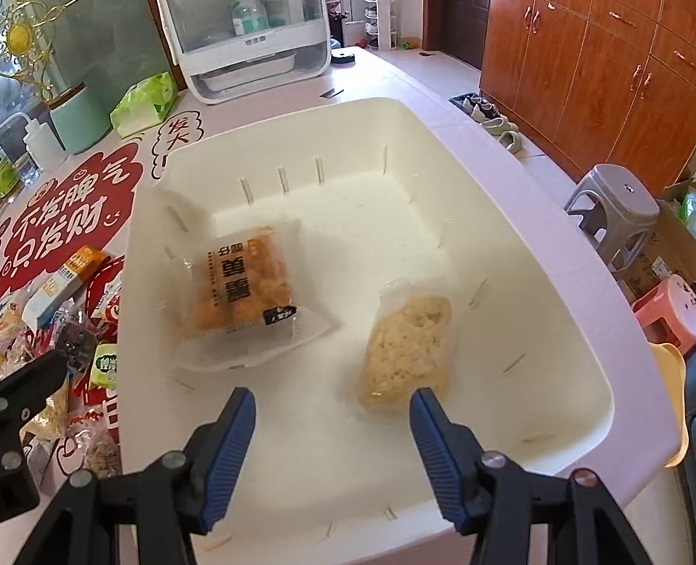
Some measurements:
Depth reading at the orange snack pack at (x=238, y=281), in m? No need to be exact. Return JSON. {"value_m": 0.22}
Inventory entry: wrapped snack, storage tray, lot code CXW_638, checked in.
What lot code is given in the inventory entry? CXW_638
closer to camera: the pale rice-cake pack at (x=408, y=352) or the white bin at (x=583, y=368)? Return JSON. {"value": "white bin"}
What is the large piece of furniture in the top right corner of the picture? It is a reddish-brown wooden cabinet with metal handles.
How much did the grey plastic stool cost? Can't tell from the photo.
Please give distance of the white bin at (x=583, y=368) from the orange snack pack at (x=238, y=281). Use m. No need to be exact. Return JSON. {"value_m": 0.22}
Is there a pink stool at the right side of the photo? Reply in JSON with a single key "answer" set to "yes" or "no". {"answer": "yes"}
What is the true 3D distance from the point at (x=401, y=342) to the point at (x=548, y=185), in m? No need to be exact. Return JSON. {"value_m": 1.63}
